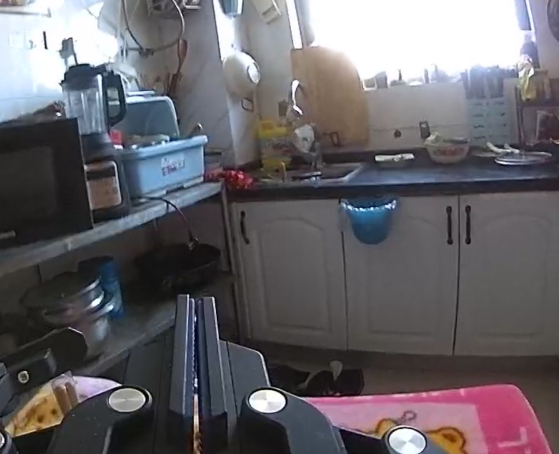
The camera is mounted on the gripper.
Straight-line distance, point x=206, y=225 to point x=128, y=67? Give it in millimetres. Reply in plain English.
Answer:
The estimated distance from point x=128, y=67 to point x=206, y=225 is 733 millimetres.
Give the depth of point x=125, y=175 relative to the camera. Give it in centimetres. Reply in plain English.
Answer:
Along the camera's viewing axis, point x=125, y=175 is 126.3 centimetres out.
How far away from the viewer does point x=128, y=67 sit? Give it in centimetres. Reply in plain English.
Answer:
Point x=128, y=67 sits 169.9 centimetres from the camera.
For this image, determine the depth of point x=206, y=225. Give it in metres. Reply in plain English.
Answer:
Point x=206, y=225 sits 1.741 metres from the camera.
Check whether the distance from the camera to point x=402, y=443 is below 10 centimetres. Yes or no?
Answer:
yes
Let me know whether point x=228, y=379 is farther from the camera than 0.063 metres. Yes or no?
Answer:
yes
